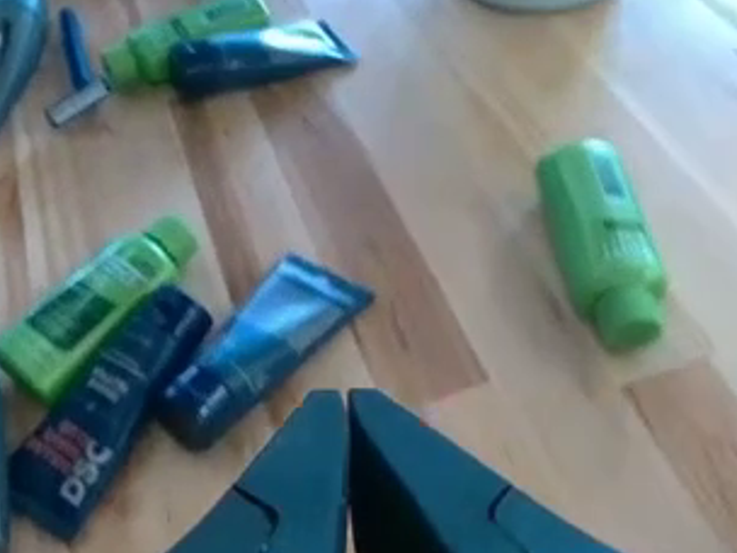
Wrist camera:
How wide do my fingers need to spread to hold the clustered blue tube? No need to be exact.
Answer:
approx. 3 cm
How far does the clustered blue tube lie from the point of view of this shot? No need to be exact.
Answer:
approx. 30 cm
